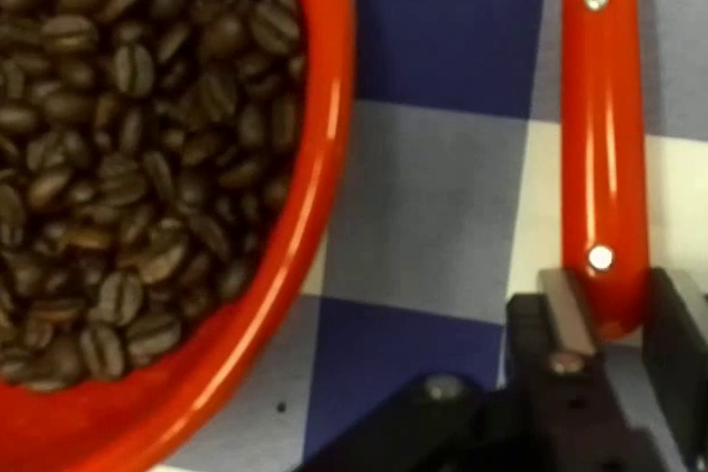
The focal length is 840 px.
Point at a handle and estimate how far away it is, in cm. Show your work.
Position in the image: (607, 237)
Edge pixels: (562, 119), (642, 118)
Size in the image = √((642 - 562)² + (119 - 118)²) = 80 px
Real size ≈ 1.5 cm
Depth = focal length × real size / size in the image = 840 × 1.5 / 80 = 15.8 cm
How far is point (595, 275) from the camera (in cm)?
16.3
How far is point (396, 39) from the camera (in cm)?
18.0
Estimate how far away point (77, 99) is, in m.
0.167
